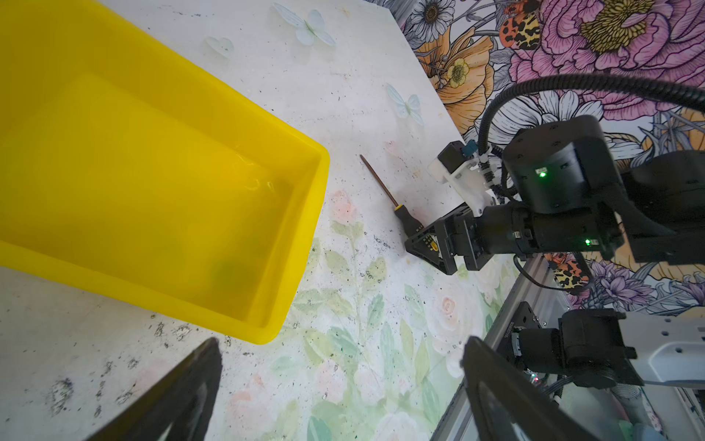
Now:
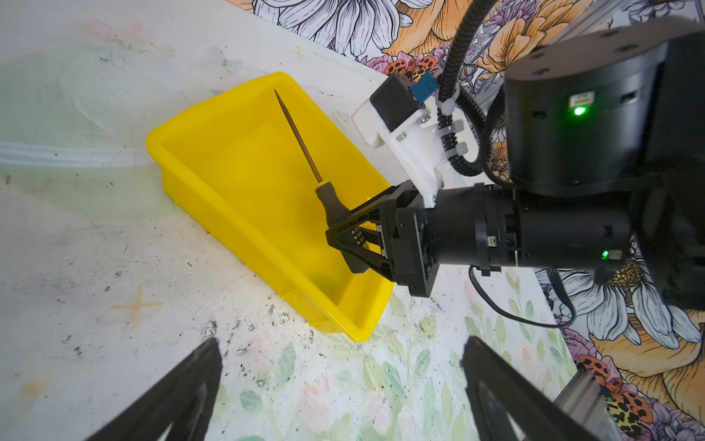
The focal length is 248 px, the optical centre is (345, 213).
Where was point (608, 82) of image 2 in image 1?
moved
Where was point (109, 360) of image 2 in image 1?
out of view
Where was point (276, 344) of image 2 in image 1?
hidden
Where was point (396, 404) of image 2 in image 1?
[351, 364]
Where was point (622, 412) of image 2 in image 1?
[567, 278]
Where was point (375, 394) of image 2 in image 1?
[324, 366]
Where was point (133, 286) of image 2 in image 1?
out of view
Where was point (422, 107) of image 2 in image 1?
moved
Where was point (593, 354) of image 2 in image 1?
hidden
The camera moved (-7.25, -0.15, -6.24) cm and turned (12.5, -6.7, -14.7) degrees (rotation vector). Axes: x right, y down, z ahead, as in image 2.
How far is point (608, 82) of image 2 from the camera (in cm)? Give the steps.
Same point in image 1: it moved, so can't triangulate
Depth ≈ 10.1 cm
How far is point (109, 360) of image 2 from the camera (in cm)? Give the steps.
Same point in image 1: out of view, so can't triangulate
Depth ≈ 18.6 cm
